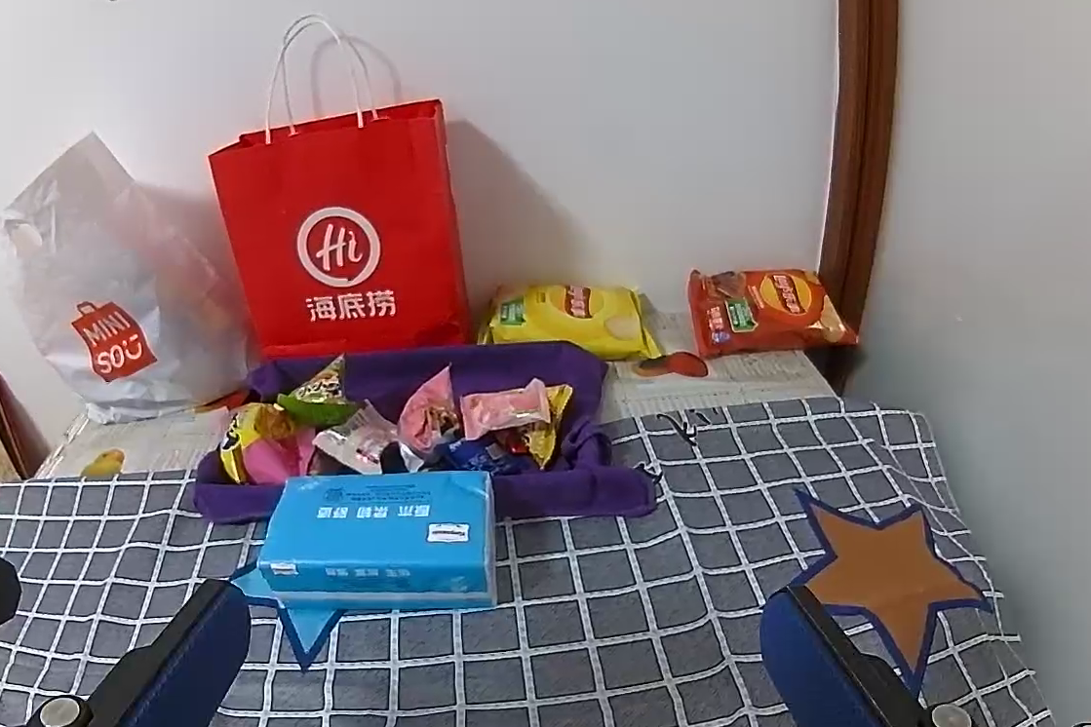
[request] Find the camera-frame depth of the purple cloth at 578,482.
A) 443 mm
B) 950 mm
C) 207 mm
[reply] A) 443 mm
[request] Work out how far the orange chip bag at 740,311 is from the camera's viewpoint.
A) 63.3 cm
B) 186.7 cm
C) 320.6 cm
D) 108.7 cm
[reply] A) 63.3 cm
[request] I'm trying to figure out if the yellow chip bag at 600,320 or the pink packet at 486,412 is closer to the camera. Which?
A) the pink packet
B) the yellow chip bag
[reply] A) the pink packet
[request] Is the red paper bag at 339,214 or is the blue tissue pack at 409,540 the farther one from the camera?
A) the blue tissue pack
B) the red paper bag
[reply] B) the red paper bag
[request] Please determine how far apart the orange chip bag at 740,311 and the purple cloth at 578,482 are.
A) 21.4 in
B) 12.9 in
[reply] B) 12.9 in
